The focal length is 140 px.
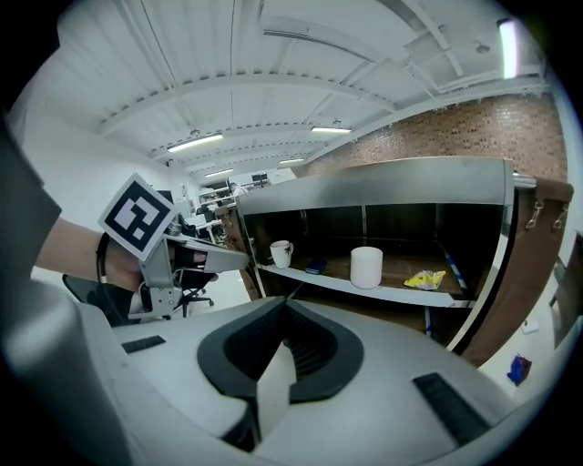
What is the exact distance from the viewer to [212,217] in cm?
351.1

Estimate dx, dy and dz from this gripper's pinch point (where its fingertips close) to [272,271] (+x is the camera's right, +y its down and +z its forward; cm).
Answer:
(-5.6, 11.7, 44.8)

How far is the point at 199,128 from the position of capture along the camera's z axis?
230.5 centimetres

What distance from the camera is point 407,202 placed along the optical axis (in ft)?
0.641

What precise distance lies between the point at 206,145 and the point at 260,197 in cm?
428.0

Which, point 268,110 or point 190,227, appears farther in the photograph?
point 268,110

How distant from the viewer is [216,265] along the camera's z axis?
0.151 metres

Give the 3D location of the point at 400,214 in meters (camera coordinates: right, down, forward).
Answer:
(0.524, -0.077, 0.534)

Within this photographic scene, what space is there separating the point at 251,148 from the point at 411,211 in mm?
4918

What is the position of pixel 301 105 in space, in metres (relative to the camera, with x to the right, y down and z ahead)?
(0.299, -2.684, 2.310)

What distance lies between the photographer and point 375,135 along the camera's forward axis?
287.6 cm

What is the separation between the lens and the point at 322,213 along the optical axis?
788 millimetres

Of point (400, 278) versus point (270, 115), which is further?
point (270, 115)

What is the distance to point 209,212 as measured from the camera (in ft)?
11.397

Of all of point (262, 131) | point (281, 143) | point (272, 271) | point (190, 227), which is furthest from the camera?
point (281, 143)

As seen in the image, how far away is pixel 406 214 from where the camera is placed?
20.32 inches

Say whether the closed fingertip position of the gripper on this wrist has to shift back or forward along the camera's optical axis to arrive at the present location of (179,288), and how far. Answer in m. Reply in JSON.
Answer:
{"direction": "forward", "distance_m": 0.031}

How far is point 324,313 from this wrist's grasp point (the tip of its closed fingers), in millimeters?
40

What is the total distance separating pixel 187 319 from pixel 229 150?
5137mm

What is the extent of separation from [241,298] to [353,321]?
5.590ft

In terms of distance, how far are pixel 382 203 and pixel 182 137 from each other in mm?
4040

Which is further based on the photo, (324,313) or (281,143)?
(281,143)

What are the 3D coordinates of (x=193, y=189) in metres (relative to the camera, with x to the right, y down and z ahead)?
(-3.484, -1.522, 4.384)

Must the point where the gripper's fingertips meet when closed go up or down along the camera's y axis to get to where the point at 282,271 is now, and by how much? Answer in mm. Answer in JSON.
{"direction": "down", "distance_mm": 107}

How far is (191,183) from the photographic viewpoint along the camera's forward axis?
432.2 cm

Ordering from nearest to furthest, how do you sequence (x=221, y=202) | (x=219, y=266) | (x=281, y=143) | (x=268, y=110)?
(x=219, y=266)
(x=268, y=110)
(x=281, y=143)
(x=221, y=202)

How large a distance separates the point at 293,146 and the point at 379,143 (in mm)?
2845
